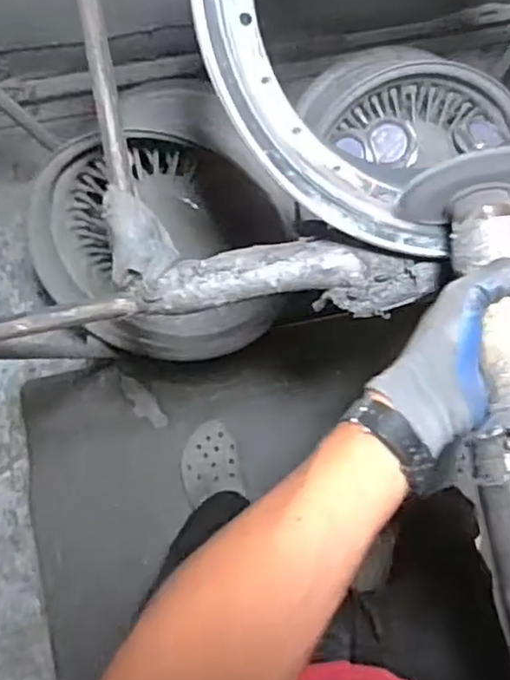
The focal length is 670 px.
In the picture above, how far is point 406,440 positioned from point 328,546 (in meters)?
0.083

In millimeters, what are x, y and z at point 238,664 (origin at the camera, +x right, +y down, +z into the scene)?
(-4, 160, 366)

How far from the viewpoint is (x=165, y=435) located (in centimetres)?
129.4

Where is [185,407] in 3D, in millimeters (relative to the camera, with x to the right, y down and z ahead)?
(-116, 114, 1298)

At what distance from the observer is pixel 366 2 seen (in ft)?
3.992

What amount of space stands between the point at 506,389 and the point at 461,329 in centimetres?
5.1

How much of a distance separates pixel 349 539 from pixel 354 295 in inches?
9.01

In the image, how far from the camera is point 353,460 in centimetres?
42.0

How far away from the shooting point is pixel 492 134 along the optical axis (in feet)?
3.078

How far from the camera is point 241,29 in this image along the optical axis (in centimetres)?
47.2

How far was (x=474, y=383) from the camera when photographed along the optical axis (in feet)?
1.478

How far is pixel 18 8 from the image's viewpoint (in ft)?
3.715

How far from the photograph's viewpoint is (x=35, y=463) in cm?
129.9

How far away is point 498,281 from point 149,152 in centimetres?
62.3

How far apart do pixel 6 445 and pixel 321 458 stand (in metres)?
0.997

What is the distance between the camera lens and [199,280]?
567mm

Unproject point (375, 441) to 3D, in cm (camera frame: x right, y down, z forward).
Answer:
(8.0, 6.1, 42.9)
